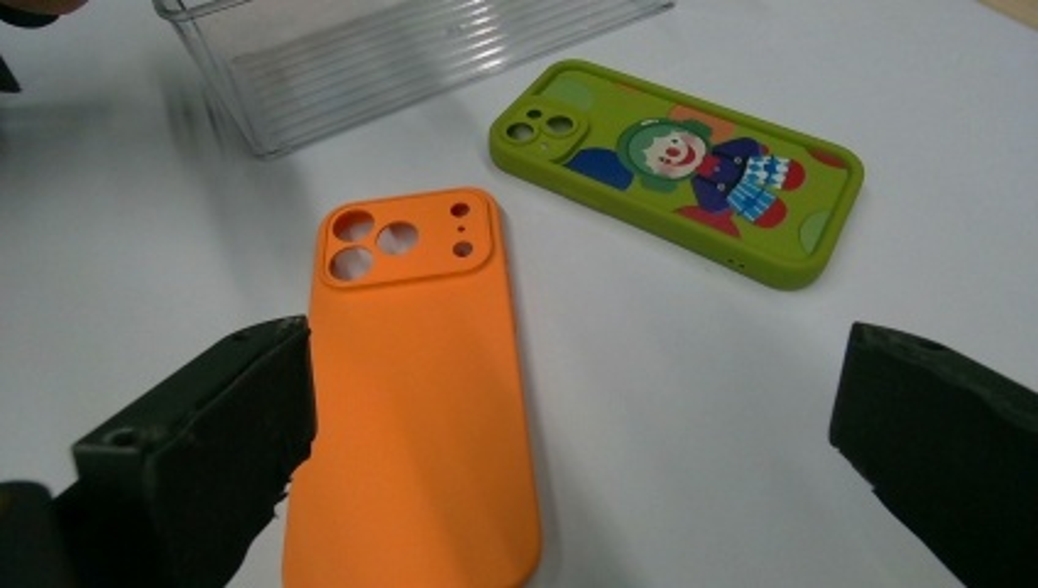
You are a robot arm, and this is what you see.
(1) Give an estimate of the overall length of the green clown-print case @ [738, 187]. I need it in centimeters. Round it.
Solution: 15
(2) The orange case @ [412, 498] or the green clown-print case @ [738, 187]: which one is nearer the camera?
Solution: orange case
